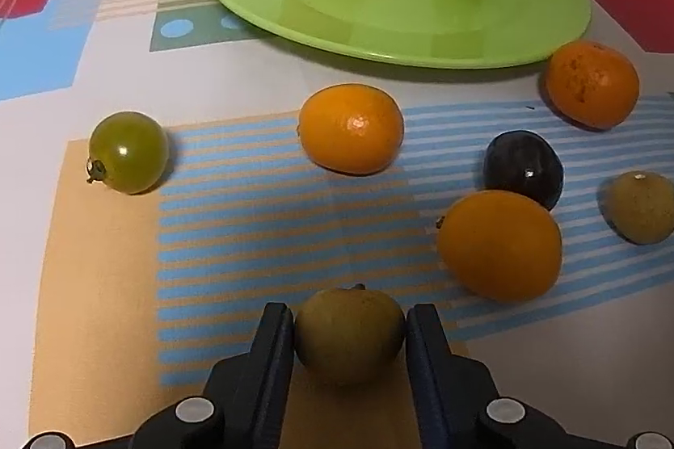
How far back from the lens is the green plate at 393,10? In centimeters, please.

It's 24.2 cm away.

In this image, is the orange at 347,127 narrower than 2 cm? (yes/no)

no

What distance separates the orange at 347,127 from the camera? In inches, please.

Somewhere near 6.2 in.

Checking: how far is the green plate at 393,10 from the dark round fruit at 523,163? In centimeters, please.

They're about 12.9 cm apart.

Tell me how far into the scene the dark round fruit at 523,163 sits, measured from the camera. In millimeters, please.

150 mm.

